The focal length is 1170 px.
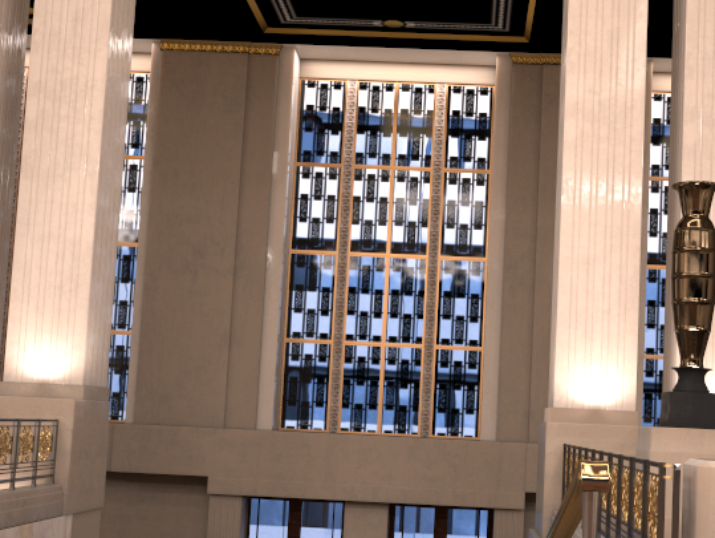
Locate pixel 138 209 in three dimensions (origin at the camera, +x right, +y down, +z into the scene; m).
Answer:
(-3.31, -0.90, 18.05)

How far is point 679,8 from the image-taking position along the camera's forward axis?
34.6ft

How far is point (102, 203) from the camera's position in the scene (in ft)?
34.9

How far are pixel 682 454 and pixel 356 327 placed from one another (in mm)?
9650

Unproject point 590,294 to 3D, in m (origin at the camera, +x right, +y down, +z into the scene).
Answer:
(2.01, 0.22, 9.94)

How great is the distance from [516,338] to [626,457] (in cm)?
1097

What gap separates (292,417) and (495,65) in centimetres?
613

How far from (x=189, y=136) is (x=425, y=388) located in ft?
16.7

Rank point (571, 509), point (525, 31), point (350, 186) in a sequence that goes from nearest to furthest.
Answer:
point (571, 509)
point (525, 31)
point (350, 186)

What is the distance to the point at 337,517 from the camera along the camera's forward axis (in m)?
16.7

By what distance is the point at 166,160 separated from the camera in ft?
57.2

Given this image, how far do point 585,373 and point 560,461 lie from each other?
825 millimetres

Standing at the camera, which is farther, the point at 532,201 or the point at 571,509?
the point at 532,201

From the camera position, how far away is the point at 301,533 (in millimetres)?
16668

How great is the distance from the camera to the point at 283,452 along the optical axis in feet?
53.7

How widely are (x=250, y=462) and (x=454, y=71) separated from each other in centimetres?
661

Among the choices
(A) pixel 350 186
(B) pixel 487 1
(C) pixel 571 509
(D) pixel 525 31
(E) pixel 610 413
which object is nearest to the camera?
(C) pixel 571 509

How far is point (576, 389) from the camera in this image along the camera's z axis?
9842 millimetres

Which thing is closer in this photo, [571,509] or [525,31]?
[571,509]

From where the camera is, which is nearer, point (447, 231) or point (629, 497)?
point (629, 497)

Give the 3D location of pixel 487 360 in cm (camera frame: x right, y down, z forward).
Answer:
(187, 132, 1667)

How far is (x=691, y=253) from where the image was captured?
8.51 metres

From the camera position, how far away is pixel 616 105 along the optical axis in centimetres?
1015
